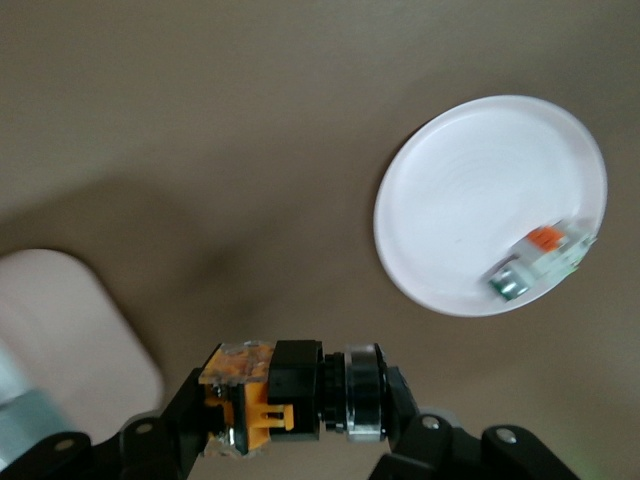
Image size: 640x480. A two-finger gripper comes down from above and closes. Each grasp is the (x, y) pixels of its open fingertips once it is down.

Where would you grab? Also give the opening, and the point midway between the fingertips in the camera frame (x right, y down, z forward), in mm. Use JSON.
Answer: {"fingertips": [[505, 227], [575, 273]], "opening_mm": 81, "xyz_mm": [188, 8, 331]}

